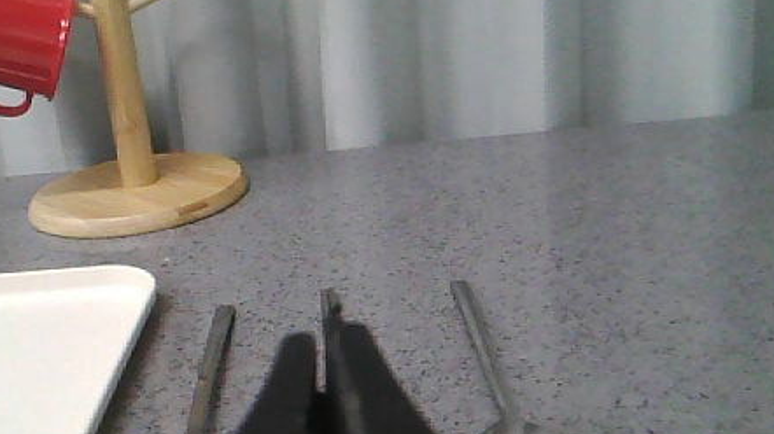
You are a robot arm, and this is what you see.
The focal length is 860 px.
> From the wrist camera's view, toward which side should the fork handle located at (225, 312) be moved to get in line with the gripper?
Right.
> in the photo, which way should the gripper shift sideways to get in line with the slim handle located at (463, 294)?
Right.
